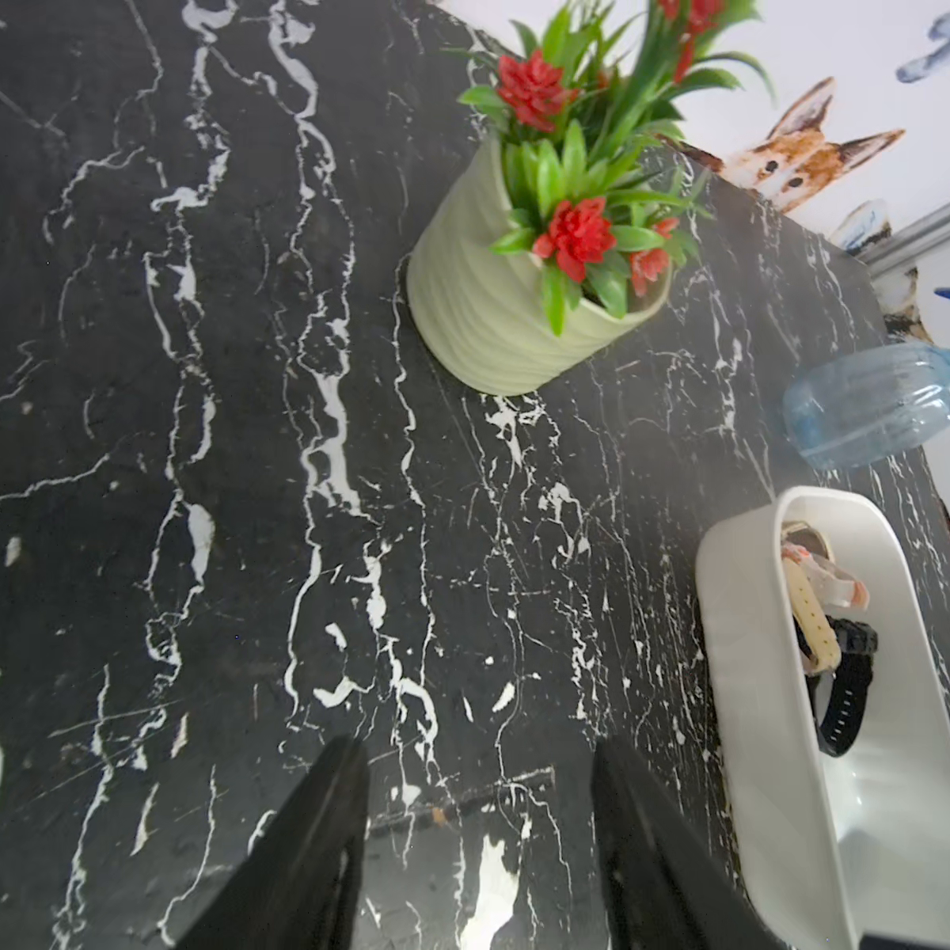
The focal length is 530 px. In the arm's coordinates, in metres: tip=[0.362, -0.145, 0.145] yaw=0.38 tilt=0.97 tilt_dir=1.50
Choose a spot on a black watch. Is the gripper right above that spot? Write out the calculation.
Black watch: pixel (849, 683)
Where the gripper would land: (298, 720)
Gap right in the picture ≈ 0.359 m
Gap up in the picture ≈ 0.009 m
Picture right, in the arm's axes = (cos(yaw), sin(yaw)) = (cos(0.38), sin(0.38)) = (0.929, 0.371)
Picture up, in the arm's axes = (-sin(yaw), cos(yaw)) = (-0.371, 0.929)
Move = gap right × picture right + gap up × picture up = 0.359 × (0.929, 0.371) + 0.009 × (-0.371, 0.929) = (0.330, 0.142) m
New position = tip + move = (0.362, -0.145) + (0.330, 0.142) = (0.692, -0.003) m
Distance to move = √(0.330² + 0.142²) = 0.359 m
Lined up (within 0.02 m)? 0.359 ≥ 0.02, so no
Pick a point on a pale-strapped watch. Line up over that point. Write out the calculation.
Pale-strapped watch: pixel (810, 599)
Where the gripper would land: (298, 720)
Gap right in the picture ≈ 0.264 m
Gap up in the picture ≈ 0.052 m
Picture right, in the arm's axes = (cos(yaw), sin(yaw)) = (cos(0.38), sin(0.38)) = (0.929, 0.371)
Picture up, in the arm's axes = (-sin(yaw), cos(yaw)) = (-0.371, 0.929)
Move = gap right × picture right + gap up × picture up = 0.264 × (0.929, 0.371) + 0.052 × (-0.371, 0.929) = (0.226, 0.146) m
New position = tip + move = (0.362, -0.145) + (0.226, 0.146) = (0.588, 0.001) m
Distance to move = √(0.226² + 0.146²) = 0.269 m
Lined up to begin with (within 0.02 m)? 0.269 ≥ 0.02, so no
